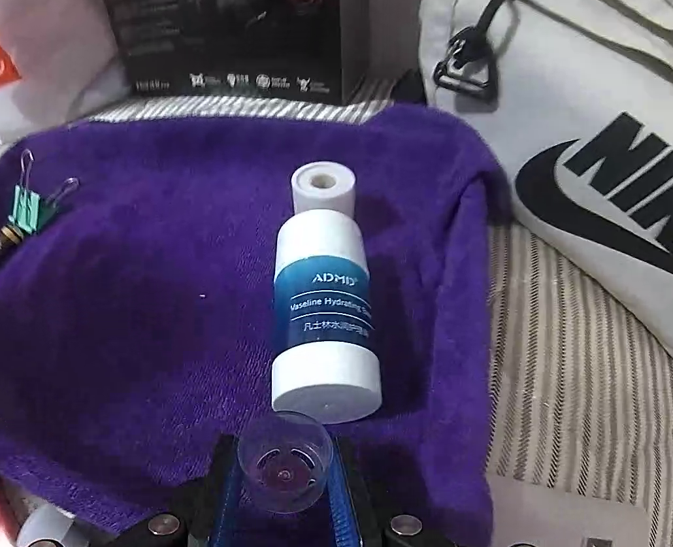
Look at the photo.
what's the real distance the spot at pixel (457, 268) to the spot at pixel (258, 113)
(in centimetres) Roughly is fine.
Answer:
Around 22 cm.
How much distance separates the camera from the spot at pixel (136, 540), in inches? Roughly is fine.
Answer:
Somewhere near 2 in.
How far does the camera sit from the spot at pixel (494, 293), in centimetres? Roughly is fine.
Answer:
Its depth is about 19 cm.
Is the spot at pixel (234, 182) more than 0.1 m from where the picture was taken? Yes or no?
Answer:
Yes.
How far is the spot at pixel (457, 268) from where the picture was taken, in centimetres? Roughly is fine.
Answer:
Maybe 16 cm.
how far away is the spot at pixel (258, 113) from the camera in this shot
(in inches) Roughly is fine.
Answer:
About 12 in from the camera.
